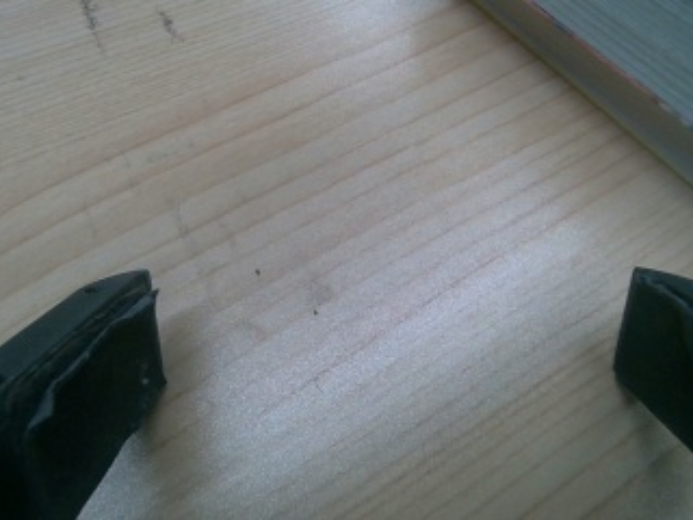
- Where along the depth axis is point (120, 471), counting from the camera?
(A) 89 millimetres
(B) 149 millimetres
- A
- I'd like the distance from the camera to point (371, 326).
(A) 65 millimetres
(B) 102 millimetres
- B
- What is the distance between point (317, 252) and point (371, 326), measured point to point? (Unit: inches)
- 0.8 inches
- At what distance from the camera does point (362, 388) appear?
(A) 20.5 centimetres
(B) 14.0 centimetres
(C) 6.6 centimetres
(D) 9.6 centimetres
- D
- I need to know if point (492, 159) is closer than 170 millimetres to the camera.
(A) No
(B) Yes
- B
